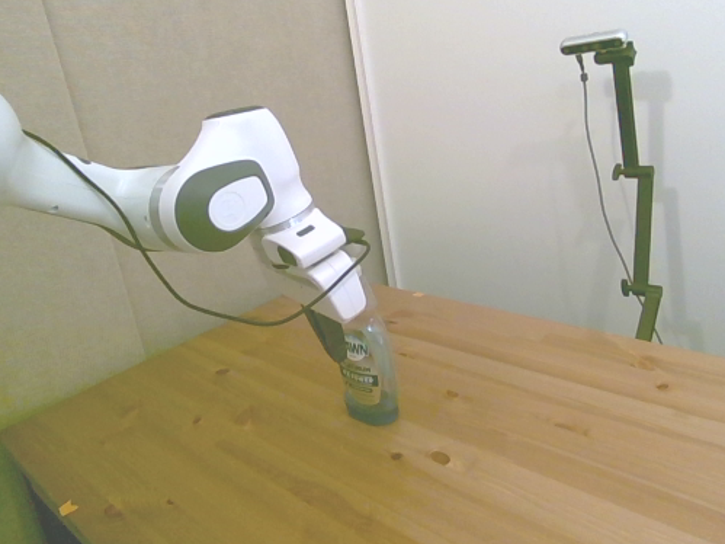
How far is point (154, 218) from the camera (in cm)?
56.9
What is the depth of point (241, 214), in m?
0.579
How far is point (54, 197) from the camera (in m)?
0.553
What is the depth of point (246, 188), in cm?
58.1
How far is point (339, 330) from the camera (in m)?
0.735
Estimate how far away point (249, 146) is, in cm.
60.5
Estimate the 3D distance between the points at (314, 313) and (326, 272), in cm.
12.0
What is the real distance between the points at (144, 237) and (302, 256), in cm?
16.6
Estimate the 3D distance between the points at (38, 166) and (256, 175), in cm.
19.6
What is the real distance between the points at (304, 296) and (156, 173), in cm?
22.1
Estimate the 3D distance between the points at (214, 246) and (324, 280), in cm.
12.2
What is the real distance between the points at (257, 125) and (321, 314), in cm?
24.4
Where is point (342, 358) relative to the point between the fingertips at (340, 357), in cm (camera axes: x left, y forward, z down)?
-0.3, -1.2, -0.1
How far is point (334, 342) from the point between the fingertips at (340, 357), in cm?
3.9
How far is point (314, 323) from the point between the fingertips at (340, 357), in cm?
6.0
